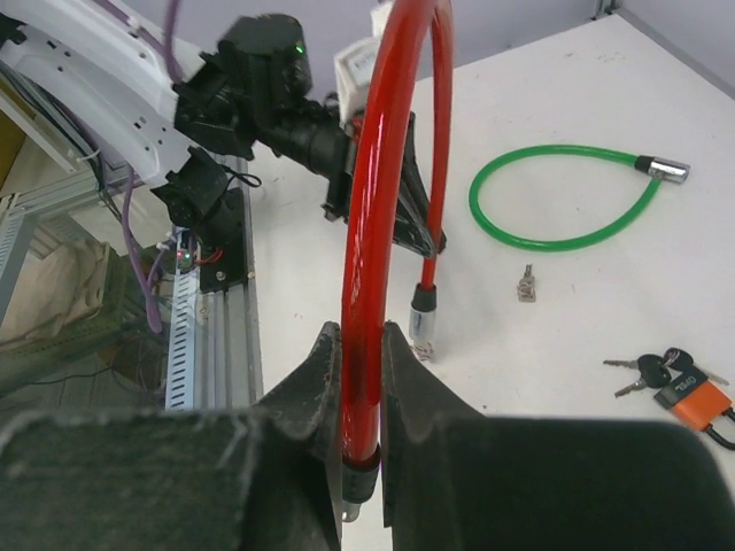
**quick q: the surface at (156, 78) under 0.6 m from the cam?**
Yes.

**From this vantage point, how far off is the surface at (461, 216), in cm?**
About 59.9 cm.

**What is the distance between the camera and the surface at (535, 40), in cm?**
The camera is 87.3 cm from the surface at (535, 40).

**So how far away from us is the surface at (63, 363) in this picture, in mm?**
Roughly 908 mm from the viewpoint.

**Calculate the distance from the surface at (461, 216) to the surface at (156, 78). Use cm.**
~38.5 cm

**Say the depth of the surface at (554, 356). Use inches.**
It's about 18.2 in away.

